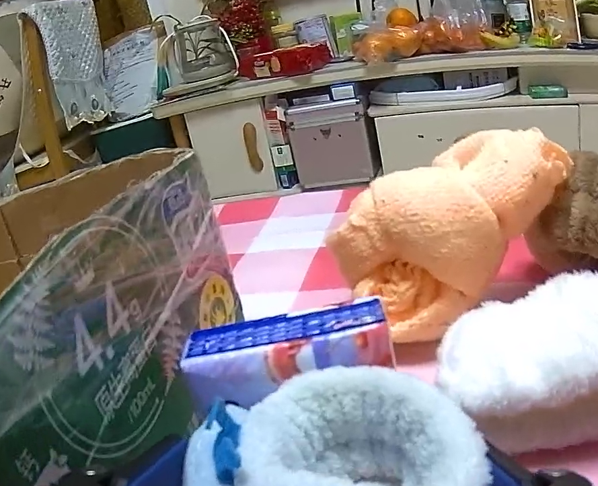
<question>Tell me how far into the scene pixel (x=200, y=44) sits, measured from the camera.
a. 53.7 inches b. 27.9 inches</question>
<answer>a. 53.7 inches</answer>
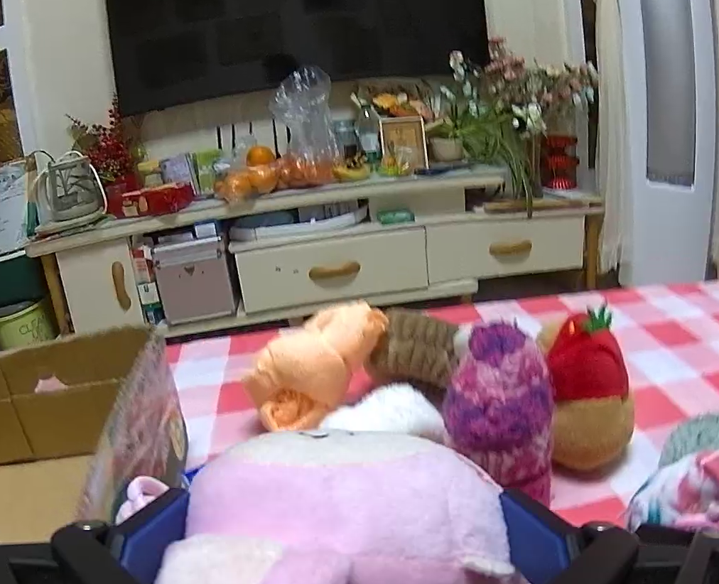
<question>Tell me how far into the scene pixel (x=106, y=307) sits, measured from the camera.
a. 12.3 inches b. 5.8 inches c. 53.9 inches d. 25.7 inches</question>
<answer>c. 53.9 inches</answer>
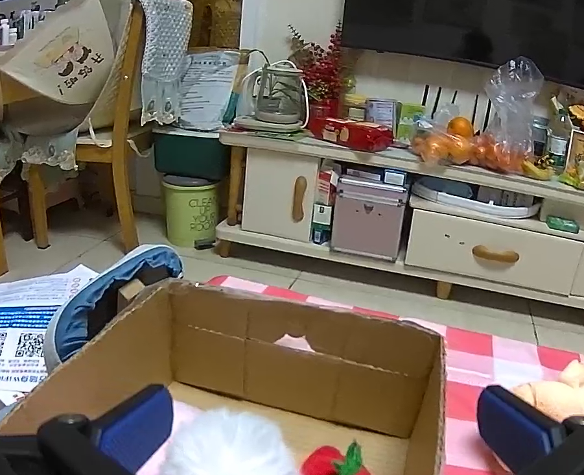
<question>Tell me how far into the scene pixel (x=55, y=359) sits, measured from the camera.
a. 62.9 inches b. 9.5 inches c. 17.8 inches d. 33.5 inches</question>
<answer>c. 17.8 inches</answer>
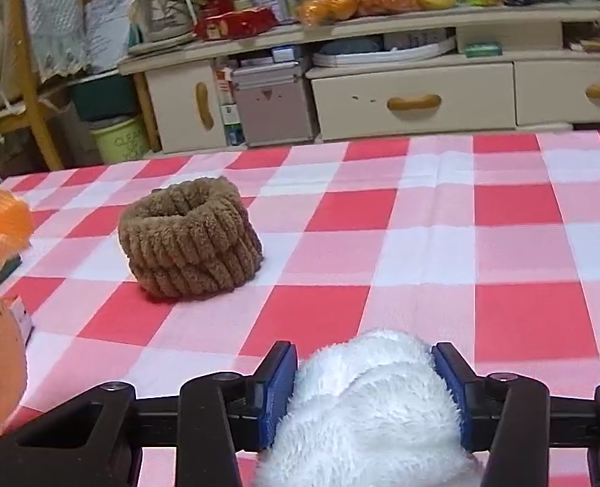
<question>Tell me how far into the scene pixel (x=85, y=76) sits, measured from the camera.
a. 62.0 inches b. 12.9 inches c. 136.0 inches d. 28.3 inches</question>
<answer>a. 62.0 inches</answer>
